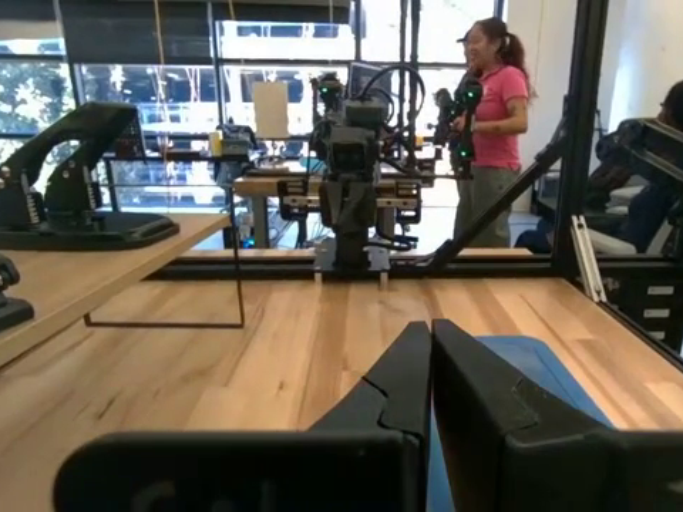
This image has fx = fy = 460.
The real-world distance between point (675,292) and point (61,259) is approximately 34.8 inches.
The estimated distance from point (207,67) to point (209,259) is 133.0 inches.
Point (167,27) appears at a camera distance of 145.4 inches.
